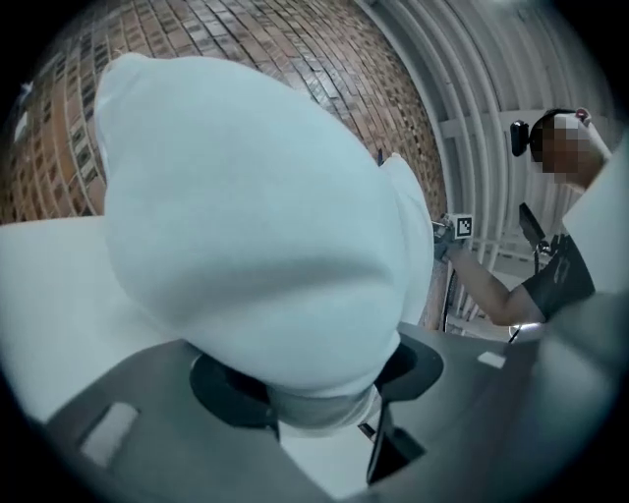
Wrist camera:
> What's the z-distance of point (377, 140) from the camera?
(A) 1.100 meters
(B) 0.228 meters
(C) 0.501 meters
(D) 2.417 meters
C
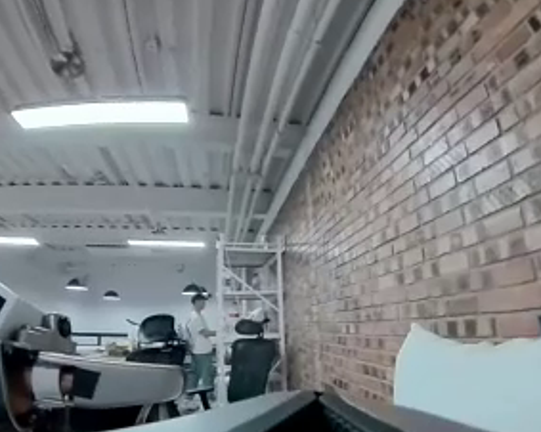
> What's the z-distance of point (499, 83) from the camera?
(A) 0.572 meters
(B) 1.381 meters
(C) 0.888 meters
A
